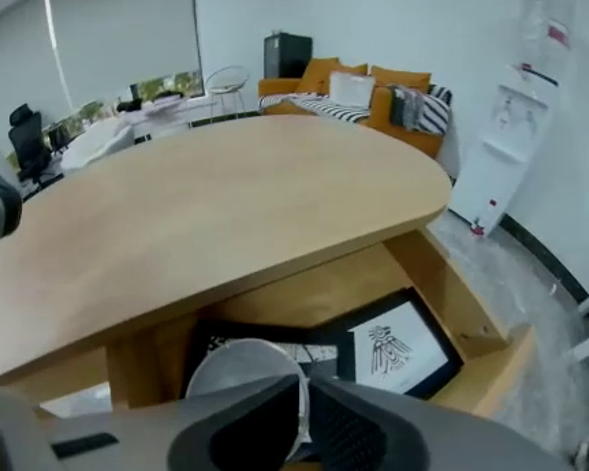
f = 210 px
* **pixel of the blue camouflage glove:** can't see any blue camouflage glove
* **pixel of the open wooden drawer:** (491,367)
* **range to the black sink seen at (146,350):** not found
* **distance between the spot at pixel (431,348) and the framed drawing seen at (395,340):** 0.04 metres
